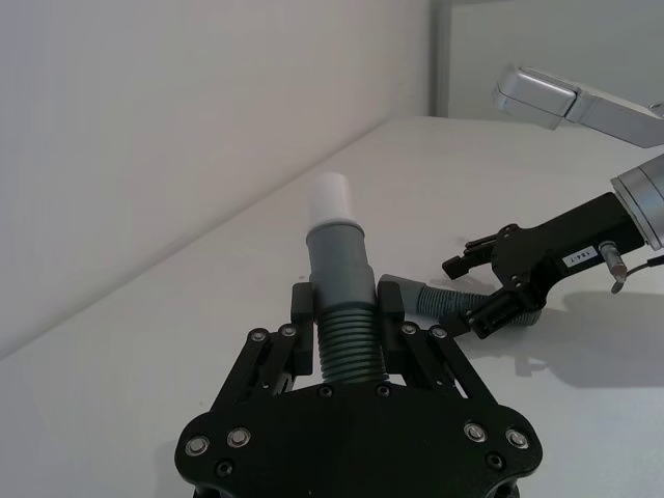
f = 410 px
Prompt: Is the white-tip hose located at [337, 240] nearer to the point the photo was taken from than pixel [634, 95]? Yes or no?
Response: Yes.

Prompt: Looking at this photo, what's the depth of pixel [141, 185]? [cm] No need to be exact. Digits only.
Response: 44

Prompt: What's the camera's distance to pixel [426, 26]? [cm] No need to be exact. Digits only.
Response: 94

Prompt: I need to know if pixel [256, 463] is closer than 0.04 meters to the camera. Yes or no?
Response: No.

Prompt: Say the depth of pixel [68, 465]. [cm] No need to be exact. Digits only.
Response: 26

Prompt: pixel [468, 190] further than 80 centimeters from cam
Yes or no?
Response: No.

